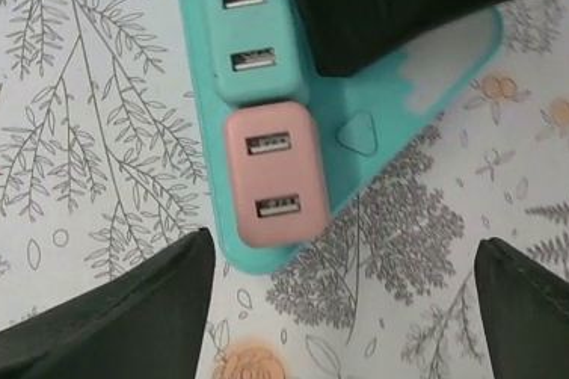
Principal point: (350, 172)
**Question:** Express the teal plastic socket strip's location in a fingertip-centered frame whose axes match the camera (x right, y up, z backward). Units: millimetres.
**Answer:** (9, 40, -61)

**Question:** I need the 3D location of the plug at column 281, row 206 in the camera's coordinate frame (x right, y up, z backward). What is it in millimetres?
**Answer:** (-19, -9, -168)

